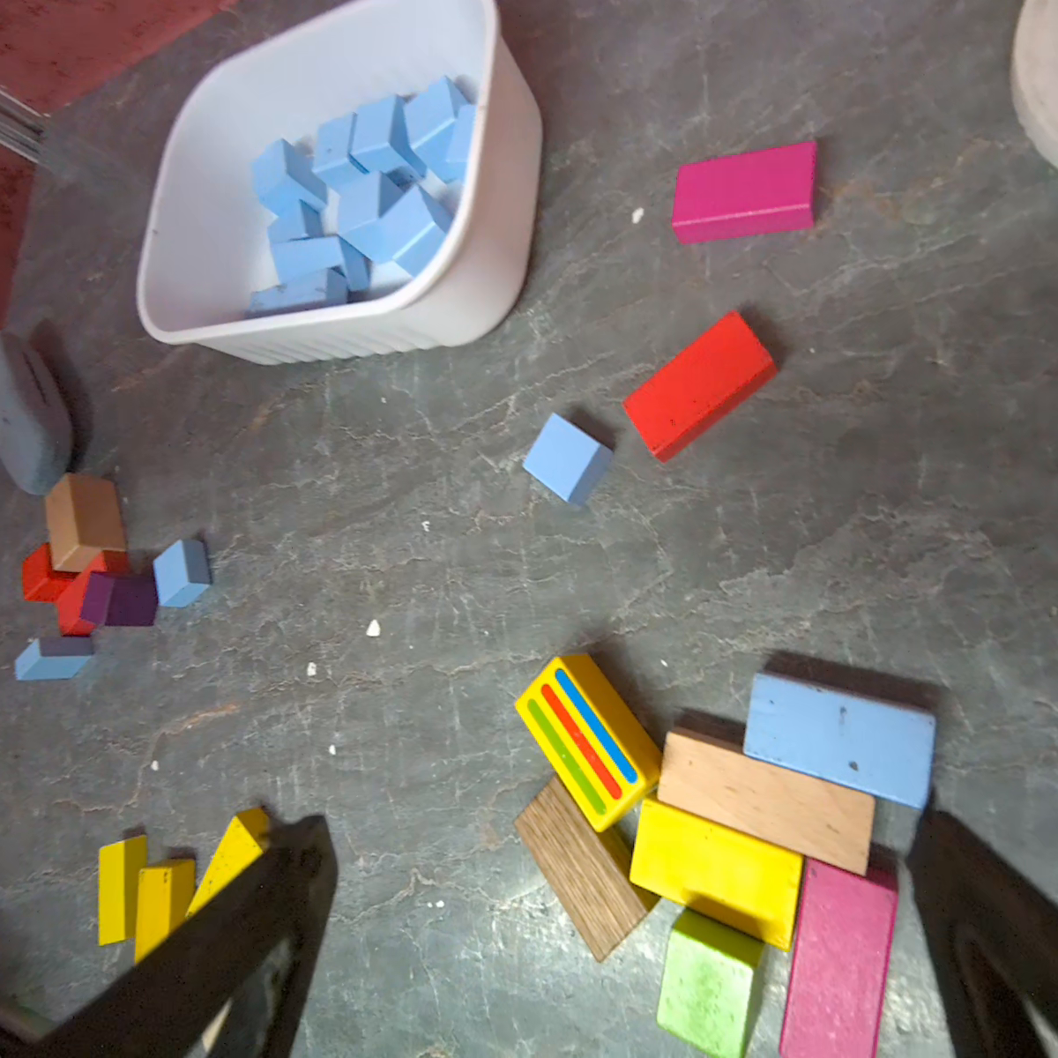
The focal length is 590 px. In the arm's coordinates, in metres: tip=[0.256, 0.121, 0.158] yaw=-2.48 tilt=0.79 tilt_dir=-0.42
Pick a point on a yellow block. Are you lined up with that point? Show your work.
Yellow block: at (705, 865)
Going straight down, the gripper lands at: (776, 751)
Error right in the image ≈ -0.027 m
Error up in the image ≈ -0.038 m
Image right, in the arm's axes = (cos(yaw), sin(yaw)) = (cos(-2.48), sin(-2.48)) = (-0.789, -0.614)
Image up, in the arm's axes = (-sin(yaw), cos(yaw)) = (0.614, -0.789)
Move = error right · image right + error up · image up = -0.027 · (-0.789, -0.614) + (-0.038) · (0.614, -0.789) = (-0.002, 0.047) m
Goal = tip + move = (0.256, 0.121) + (-0.002, 0.047) = (0.254, 0.168) m
Distance to move = √((-0.002)² + 0.047²) = 0.047 m
Lined up (within 0.02 m)? 0.047 ≥ 0.02, so no
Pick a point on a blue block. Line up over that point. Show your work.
Blue block: at (852, 740)
Going straight down, the gripper lands at: (776, 751)
Error right in the image ≈ 0.026 m
Error up in the image ≈ 0.005 m
Image right, in the arm's axes = (cos(yaw), sin(yaw)) = (cos(-2.48), sin(-2.48)) = (-0.789, -0.614)
Image up, in the arm's axes = (-sin(yaw), cos(yaw)) = (0.614, -0.789)
Move = error right · image right + error up · image up = 0.026 · (-0.789, -0.614) + 0.005 · (0.614, -0.789) = (-0.017, -0.020) m
Goal = tip + move = (0.256, 0.121) + (-0.017, -0.020) = (0.239, 0.101) m
Distance to move = √((-0.017)² + (-0.020)²) = 0.026 m
Lined up already (within 0.02 m)? 0.026 ≥ 0.02, so no
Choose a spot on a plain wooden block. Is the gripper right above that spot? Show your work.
Plain wooden block: at (582, 857)
Going straight down, the gripper lands at: (776, 751)
Error right in the image ≈ -0.077 m
Error up in the image ≈ -0.042 m
Image right, in the arm's axes = (cos(yaw), sin(yaw)) = (cos(-2.48), sin(-2.48)) = (-0.789, -0.614)
Image up, in the arm's axes = (-sin(yaw), cos(yaw)) = (0.614, -0.789)
Move = error right · image right + error up · image up = -0.077 · (-0.789, -0.614) + (-0.042) · (0.614, -0.789) = (0.035, 0.080) m
Goal = tip + move = (0.256, 0.121) + (0.035, 0.080) = (0.291, 0.201) m
Distance to move = √(0.035² + 0.080²) = 0.087 m
Lined up (within 0.02 m)? 0.087 ≥ 0.02, so no
